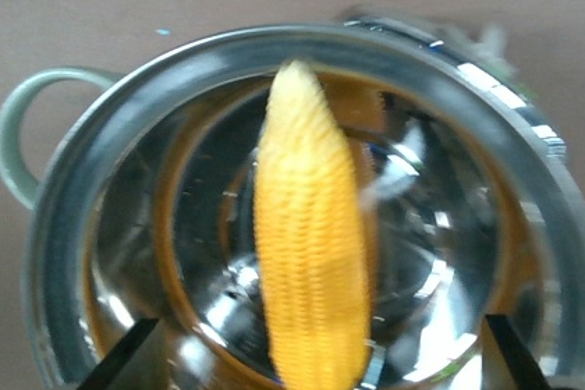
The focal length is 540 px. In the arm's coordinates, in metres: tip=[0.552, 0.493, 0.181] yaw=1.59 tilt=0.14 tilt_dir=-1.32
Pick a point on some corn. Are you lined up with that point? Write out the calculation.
Corn: at (308, 217)
Spot straight below the gripper: (362, 232)
Offset right in the picture: about -0.021 m
Offset up in the picture: about 0.011 m
Picture right, in the arm's axes = (cos(yaw), sin(yaw)) = (cos(1.59), sin(1.59)) = (-0.019, 1.000)
Picture up, in the arm's axes = (-sin(yaw), cos(yaw)) = (-1.000, -0.019)
Move = offset right * picture right + offset up * picture up = -0.021 * (-0.019, 1.000) + 0.011 * (-1.000, -0.019) = (-0.011, -0.021) m
New position = tip + move = (0.552, 0.493) + (-0.011, -0.021) = (0.541, 0.472) m
Distance to move = sqrt((-0.011)^2 + (-0.021)^2) = 0.024 m
Lined up (within 0.02 m)? 0.024 >= 0.02, so no
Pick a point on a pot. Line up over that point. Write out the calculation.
Pot: at (141, 202)
Spot straight below the gripper: (362, 232)
Offset right in the picture: about -0.107 m
Offset up in the picture: about 0.012 m
Picture right, in the arm's axes = (cos(yaw), sin(yaw)) = (cos(1.59), sin(1.59)) = (-0.019, 1.000)
Picture up, in the arm's axes = (-sin(yaw), cos(yaw)) = (-1.000, -0.019)
Move = offset right * picture right + offset up * picture up = -0.107 * (-0.019, 1.000) + 0.012 * (-1.000, -0.019) = (-0.010, -0.107) m
New position = tip + move = (0.552, 0.493) + (-0.010, -0.107) = (0.542, 0.386) m
Distance to move = sqrt((-0.010)^2 + (-0.107)^2) = 0.107 m
Lined up to begin with (within 0.02 m)? 0.107 >= 0.02, so no
